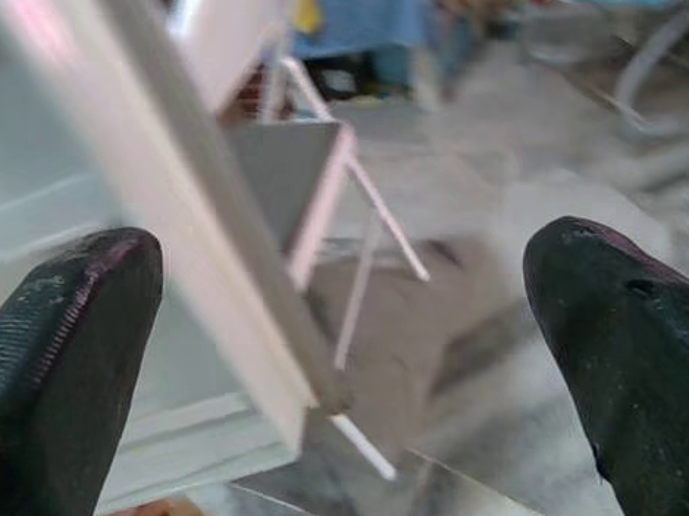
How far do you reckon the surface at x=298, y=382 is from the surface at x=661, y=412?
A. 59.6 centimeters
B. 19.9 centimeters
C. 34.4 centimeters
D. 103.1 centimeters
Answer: A.
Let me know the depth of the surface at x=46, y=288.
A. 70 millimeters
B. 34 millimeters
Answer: A.
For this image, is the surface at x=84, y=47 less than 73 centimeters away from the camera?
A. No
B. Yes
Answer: B.
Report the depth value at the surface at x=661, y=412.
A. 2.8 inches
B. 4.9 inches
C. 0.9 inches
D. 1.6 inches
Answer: A.
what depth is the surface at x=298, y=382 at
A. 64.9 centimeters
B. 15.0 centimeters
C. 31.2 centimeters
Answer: A.
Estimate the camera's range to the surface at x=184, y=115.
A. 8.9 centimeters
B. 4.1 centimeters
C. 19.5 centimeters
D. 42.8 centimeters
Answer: D.
